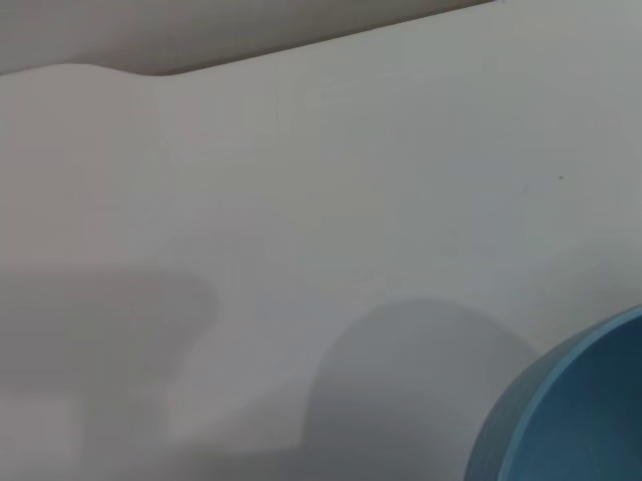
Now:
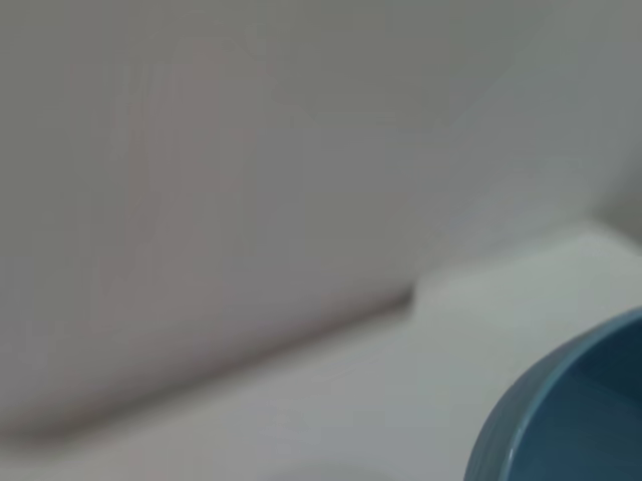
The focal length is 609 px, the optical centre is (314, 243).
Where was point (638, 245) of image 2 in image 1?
out of view
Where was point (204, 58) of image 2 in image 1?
out of view
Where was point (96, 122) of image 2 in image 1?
out of view
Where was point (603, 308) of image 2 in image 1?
out of view
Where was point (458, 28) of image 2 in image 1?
out of view
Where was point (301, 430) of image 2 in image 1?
[392, 118]
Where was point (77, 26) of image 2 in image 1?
out of view
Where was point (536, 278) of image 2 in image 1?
out of view
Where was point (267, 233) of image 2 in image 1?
out of view
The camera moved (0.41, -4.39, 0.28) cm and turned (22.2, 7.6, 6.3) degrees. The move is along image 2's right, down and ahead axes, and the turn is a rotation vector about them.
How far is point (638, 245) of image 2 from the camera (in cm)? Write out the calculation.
In image 1: out of view, so can't triangulate
Depth ≈ 71.2 cm
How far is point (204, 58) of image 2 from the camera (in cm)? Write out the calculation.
In image 1: out of view, so can't triangulate
Depth ≈ 29.4 cm
